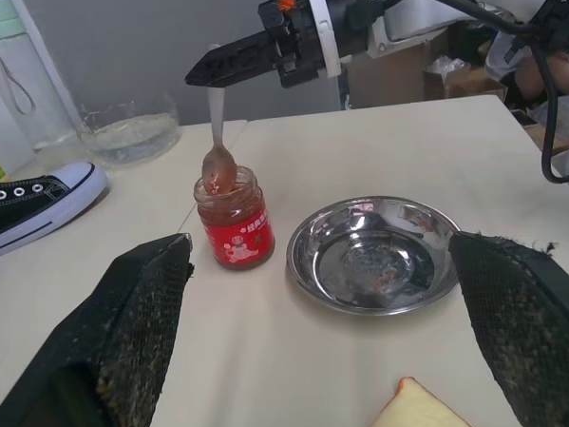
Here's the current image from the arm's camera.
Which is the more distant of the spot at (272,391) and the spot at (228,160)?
spot at (228,160)
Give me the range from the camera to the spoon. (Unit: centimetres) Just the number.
29.9
